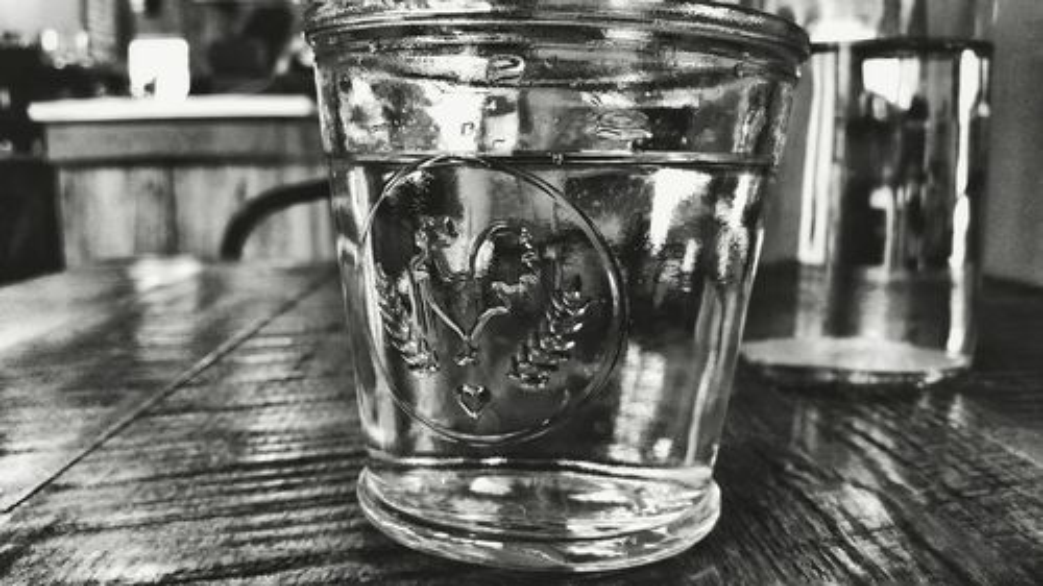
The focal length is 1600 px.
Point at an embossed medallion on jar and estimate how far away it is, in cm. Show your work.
Location: (489, 299)
Endpoints: (422, 161), (547, 428)
Span in the image = sqrt((547 - 422)^2 + (428 - 161)^2) = 295 px
Actual span: about 5.0 cm
Depth = focal length * actual span / span in the image = 1600 * 5.0 / 295 = 27.1 cm
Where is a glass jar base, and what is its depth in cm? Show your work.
Location: (547, 541)
Endpoints: (364, 511), (697, 541)
Span in the image = sqrt((697 - 364)^2 + (541 - 511)^2) = 334 px
Actual span: about 5.6 cm
Depth = focal length * actual span / span in the image = 1600 * 5.6 / 334 = 26.8 cm
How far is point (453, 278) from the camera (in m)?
0.273
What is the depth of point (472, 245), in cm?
27.0
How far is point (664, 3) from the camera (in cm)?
25.5
